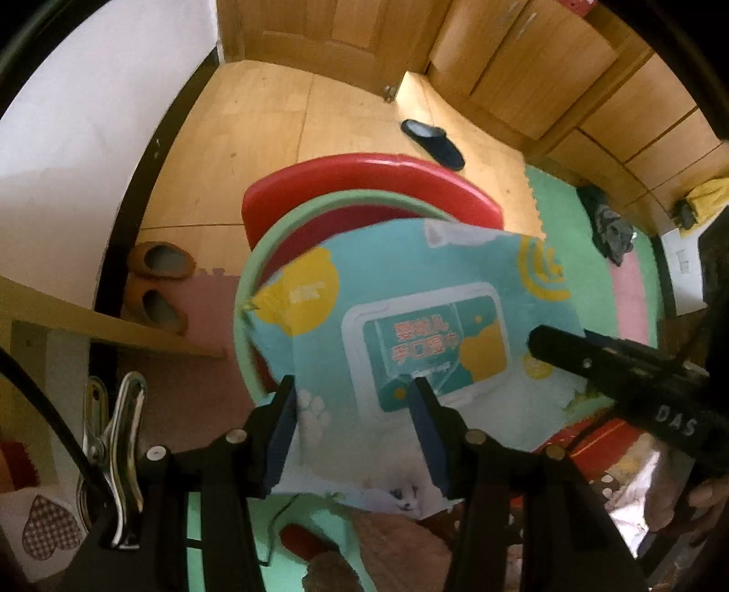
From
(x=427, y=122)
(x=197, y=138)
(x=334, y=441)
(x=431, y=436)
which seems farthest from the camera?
(x=427, y=122)

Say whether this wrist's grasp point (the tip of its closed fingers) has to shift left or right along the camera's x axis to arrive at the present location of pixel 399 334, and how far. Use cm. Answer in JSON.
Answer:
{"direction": "right", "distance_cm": 2.2}

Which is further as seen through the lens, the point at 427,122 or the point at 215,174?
the point at 427,122

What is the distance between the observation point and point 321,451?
0.100 m

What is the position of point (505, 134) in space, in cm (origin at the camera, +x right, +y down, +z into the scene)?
(66.1, -76.3, 89.3)

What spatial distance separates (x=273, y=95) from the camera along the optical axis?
81.4 cm

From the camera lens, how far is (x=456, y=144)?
0.884 metres

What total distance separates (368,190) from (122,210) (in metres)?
0.754

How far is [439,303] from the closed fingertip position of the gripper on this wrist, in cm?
5.8

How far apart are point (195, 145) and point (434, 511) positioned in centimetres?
108.5

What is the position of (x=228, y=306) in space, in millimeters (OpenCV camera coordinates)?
(-315, -12, 658)

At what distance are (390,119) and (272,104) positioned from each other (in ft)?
1.475

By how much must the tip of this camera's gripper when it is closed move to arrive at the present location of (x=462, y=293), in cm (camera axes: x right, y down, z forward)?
(5.8, -4.4, 0.8)

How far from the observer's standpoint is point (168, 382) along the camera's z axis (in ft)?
1.955

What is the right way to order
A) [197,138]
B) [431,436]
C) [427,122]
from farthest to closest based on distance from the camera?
[427,122]
[197,138]
[431,436]

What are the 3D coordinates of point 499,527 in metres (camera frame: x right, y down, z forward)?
(0.033, 0.048, 0.042)

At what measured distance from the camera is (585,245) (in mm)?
925

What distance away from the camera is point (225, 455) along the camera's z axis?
0.212 ft

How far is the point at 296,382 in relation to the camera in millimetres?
109

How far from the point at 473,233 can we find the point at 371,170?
0.130 metres

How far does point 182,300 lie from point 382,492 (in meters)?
0.720

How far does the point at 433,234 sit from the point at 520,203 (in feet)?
3.388

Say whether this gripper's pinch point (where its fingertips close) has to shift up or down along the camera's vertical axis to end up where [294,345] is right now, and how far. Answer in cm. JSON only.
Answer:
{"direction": "up", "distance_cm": 2.0}

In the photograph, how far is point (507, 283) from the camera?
14.4cm

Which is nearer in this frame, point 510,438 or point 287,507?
point 510,438

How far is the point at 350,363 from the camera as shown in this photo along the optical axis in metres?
0.117

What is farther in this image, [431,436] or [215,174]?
[215,174]
